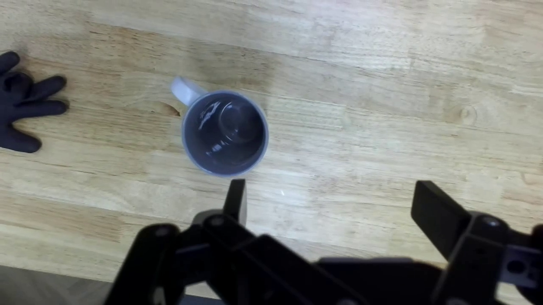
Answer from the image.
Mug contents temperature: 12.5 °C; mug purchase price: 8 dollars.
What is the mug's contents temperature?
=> 12.5 °C
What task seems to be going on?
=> Possibly reaching for a mug
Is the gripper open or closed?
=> The gripper is open.
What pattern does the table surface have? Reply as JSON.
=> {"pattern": "wood grain"}
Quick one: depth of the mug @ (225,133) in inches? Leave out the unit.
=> 16.7
